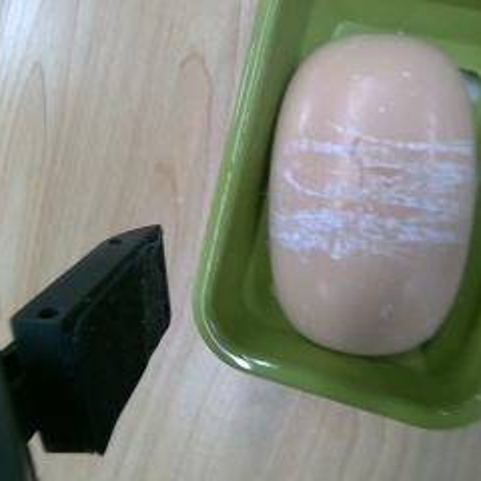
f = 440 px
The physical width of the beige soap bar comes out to 5.4 cm.
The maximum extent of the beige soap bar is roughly 8.6 cm.
